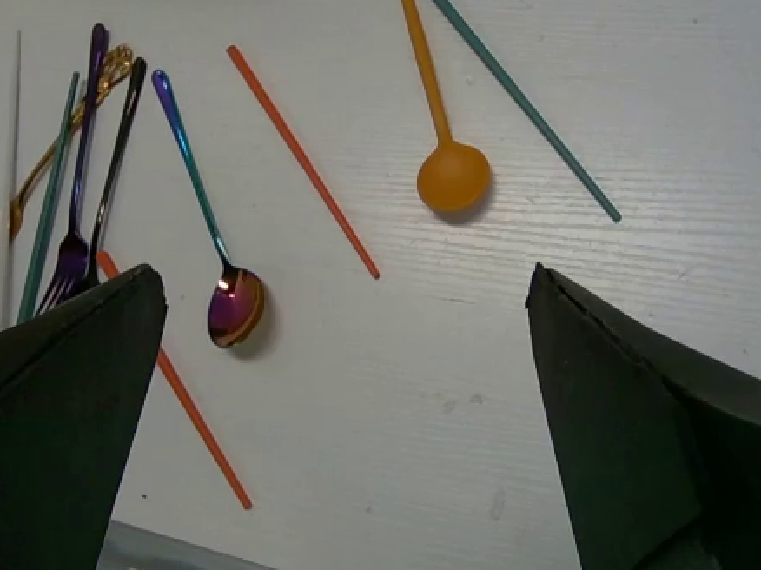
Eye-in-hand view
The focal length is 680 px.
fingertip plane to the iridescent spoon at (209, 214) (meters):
0.18
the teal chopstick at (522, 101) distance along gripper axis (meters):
0.21
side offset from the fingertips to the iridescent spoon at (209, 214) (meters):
left: 0.10
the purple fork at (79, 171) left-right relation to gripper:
left
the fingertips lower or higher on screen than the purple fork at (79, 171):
lower
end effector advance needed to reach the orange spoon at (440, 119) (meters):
0.21
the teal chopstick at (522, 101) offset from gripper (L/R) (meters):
right: 0.09
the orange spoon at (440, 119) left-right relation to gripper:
right
